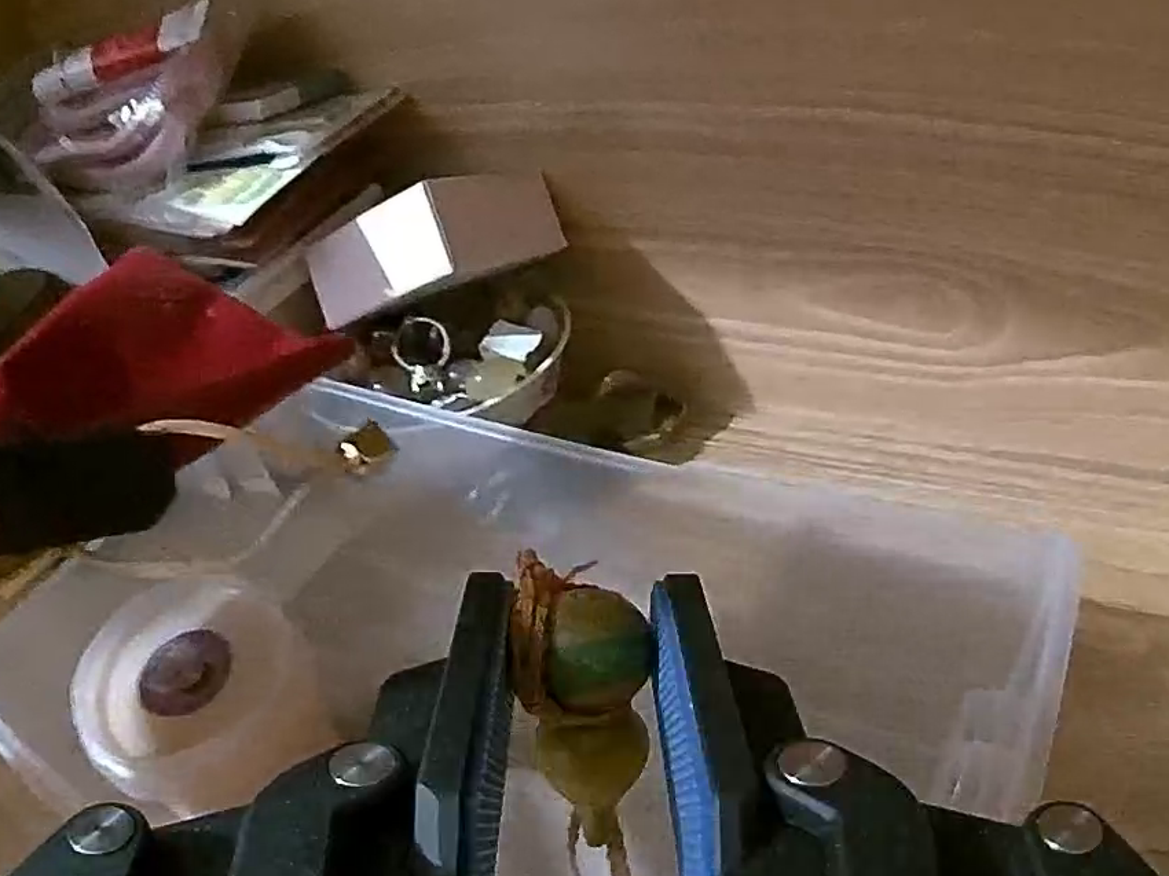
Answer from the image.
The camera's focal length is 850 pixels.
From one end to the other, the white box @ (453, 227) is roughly 3.8 in.
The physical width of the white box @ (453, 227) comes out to 1.4 in.
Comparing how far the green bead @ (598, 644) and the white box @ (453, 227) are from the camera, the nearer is the green bead.
